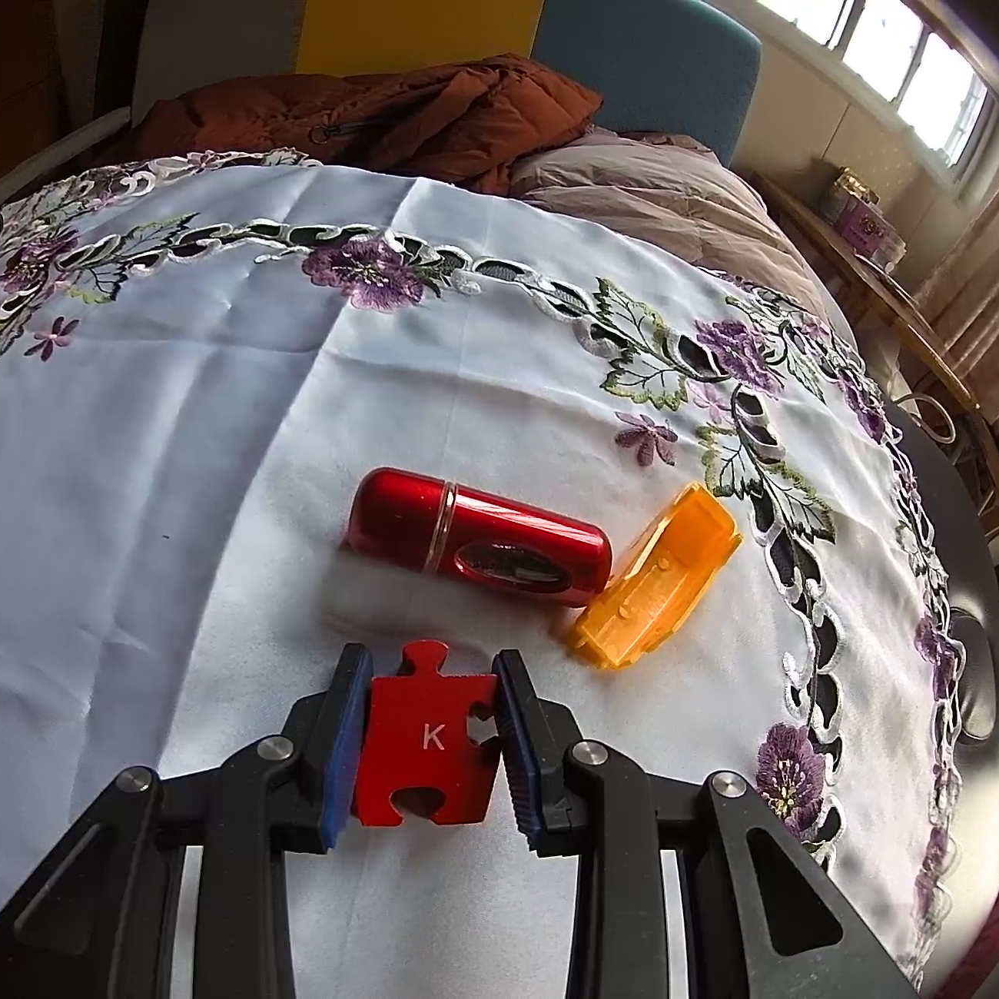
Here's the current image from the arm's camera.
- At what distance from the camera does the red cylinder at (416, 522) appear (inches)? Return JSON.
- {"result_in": 4.6}
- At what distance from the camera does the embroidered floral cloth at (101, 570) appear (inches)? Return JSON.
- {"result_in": 4.6}
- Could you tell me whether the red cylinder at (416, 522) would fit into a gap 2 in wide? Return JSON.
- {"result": true}
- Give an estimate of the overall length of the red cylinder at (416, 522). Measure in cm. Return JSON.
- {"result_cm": 7.0}
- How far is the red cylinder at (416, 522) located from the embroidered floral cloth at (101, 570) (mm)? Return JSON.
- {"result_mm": 95}
